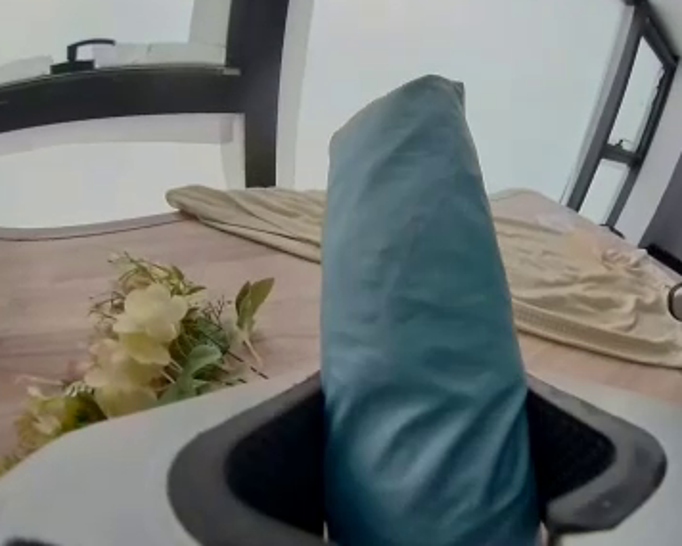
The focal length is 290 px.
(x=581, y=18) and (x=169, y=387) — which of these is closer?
(x=169, y=387)

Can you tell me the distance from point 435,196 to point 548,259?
0.43 meters

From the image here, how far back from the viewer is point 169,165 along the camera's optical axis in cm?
68.9

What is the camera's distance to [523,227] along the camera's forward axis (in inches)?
18.87

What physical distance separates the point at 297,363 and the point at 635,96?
237.8cm

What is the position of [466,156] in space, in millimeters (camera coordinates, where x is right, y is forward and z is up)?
(44, 92, 42)

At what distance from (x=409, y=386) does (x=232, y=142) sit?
75.0cm

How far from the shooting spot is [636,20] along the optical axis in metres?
0.63

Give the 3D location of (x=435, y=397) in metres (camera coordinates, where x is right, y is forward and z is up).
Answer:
(0.023, 0.072, -0.033)

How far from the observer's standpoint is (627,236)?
1626mm

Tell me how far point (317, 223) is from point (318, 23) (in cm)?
56.7

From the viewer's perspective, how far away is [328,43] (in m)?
0.62

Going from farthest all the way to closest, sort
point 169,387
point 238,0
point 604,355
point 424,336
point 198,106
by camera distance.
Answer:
point 198,106
point 238,0
point 604,355
point 169,387
point 424,336

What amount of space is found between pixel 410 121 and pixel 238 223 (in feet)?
1.17

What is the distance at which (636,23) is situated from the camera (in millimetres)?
636

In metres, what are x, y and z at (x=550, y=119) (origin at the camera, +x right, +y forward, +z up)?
(0.936, 0.974, 0.699)

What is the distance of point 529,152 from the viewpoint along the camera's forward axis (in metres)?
1.05

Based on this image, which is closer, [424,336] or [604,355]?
[424,336]

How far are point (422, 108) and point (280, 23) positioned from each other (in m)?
0.63

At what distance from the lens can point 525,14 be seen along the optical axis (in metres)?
0.64

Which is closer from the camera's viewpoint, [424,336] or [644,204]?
[424,336]

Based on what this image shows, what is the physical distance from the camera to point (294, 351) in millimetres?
261

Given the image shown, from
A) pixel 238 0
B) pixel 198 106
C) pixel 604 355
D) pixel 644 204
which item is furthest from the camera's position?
pixel 644 204
